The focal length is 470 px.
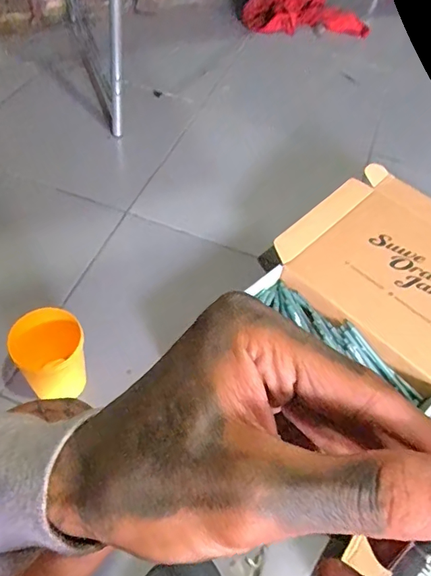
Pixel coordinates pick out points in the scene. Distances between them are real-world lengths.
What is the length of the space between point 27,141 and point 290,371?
3.856 feet

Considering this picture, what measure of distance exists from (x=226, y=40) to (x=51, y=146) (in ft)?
1.894

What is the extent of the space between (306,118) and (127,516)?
1317mm

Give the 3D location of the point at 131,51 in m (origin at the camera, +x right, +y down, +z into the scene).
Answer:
(-0.250, -0.698, 1.396)

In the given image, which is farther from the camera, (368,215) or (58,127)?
(58,127)

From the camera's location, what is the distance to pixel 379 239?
786mm

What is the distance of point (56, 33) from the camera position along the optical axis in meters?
1.293

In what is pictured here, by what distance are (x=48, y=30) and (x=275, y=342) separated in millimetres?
1420

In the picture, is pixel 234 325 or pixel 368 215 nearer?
pixel 234 325

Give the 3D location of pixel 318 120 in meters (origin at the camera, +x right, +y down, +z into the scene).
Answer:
(0.279, -0.452, 1.295)

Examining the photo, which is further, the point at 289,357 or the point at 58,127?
the point at 58,127

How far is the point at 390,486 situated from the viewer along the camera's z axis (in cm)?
12.0

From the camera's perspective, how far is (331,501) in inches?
4.73

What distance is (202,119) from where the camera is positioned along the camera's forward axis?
1131 millimetres

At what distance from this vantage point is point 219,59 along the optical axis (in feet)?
4.342

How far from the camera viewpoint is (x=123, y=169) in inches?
43.60

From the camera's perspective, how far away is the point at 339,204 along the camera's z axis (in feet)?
2.676

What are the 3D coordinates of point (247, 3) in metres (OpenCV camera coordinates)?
(0.085, -0.752, 1.268)

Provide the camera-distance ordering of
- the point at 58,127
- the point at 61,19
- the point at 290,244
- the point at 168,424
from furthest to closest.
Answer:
the point at 61,19 → the point at 58,127 → the point at 290,244 → the point at 168,424

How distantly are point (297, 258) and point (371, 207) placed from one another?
6.60 inches

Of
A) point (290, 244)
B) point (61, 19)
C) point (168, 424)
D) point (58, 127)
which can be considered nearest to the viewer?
point (168, 424)

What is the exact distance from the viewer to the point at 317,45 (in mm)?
1293

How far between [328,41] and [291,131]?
9.64 inches
